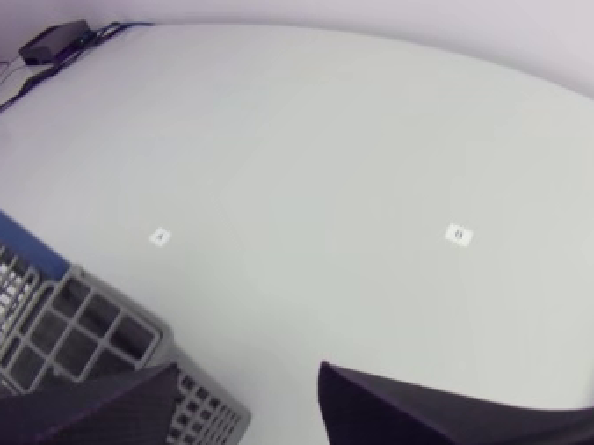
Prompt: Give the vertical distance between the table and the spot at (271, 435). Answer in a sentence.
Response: Measured up from the table, the spot at (271, 435) is at 0.0 cm.

